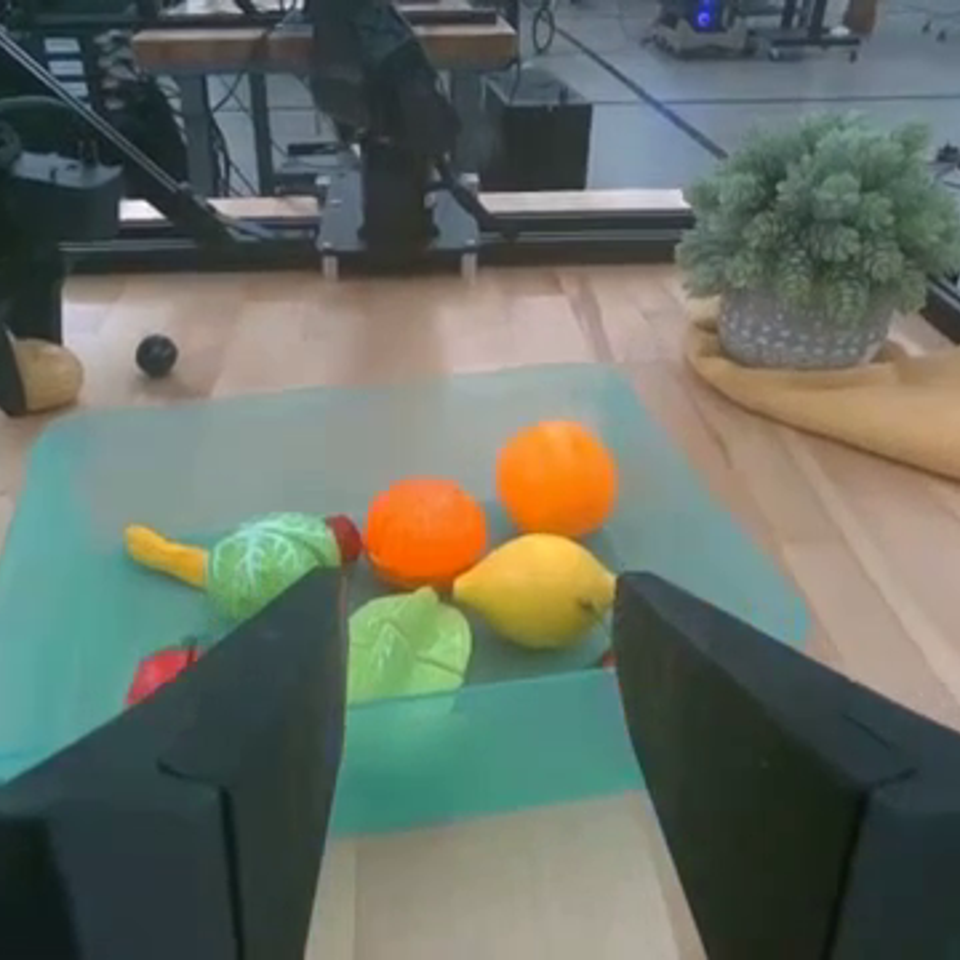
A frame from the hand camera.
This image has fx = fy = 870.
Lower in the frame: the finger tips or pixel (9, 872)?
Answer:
pixel (9, 872)
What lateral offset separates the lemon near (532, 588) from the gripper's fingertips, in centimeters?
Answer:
right by 3.5
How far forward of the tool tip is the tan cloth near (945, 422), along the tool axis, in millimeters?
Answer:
322
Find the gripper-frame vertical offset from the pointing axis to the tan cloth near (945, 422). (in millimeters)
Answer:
down by 73
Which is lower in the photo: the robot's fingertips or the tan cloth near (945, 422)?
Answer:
the robot's fingertips
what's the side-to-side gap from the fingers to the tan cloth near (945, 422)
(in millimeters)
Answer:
right by 262
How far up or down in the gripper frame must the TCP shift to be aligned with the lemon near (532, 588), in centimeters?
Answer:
down by 9.8
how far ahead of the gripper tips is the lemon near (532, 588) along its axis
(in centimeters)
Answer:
19.2
